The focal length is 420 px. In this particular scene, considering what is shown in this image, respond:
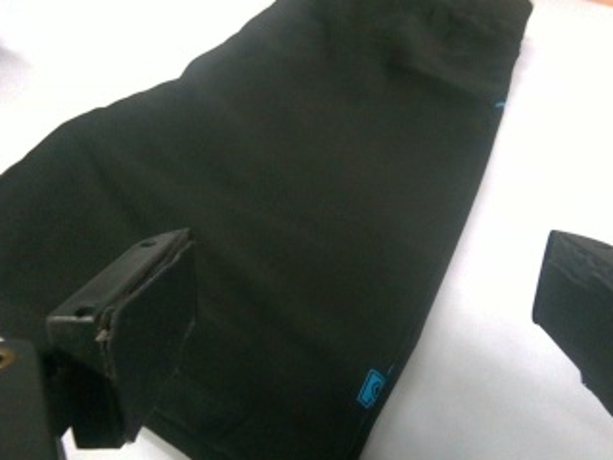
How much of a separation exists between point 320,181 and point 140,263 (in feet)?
0.440

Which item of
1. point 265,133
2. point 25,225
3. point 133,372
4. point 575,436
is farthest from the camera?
point 265,133

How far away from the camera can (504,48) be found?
9.94 inches

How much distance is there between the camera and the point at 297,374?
14.6cm

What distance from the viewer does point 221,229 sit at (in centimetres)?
18.6

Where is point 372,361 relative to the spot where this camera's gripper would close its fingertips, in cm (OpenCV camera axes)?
(1.0, 4.0, 3.4)

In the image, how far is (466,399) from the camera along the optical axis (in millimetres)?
148

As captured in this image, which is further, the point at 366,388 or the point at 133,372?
the point at 366,388

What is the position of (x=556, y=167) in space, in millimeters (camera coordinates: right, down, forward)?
(132, -33, 213)

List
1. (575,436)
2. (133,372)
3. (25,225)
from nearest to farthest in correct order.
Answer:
(133,372)
(575,436)
(25,225)

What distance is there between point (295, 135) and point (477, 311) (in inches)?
5.02

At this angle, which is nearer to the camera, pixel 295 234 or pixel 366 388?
pixel 366 388

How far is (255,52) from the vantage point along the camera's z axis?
0.272 meters

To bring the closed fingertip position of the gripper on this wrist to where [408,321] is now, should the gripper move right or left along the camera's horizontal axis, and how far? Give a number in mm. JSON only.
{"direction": "right", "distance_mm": 25}

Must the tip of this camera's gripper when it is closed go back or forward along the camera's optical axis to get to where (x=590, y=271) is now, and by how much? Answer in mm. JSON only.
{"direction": "back", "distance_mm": 37}

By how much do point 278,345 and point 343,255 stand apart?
0.046 meters

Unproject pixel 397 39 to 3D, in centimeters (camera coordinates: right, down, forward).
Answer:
(5.9, -12.4, 26.8)

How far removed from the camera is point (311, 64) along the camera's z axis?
264mm

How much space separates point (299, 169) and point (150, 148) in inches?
3.02

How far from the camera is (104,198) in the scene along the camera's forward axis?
190 millimetres

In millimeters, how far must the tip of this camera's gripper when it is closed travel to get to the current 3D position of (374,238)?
70

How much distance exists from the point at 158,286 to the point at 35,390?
0.083ft

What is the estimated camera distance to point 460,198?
193mm

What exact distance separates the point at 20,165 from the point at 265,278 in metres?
0.131

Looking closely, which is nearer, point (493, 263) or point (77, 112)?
point (493, 263)

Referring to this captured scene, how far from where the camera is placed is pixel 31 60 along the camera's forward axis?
11.23 inches

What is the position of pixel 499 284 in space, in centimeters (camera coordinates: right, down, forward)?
(8.2, 2.3, 17.4)
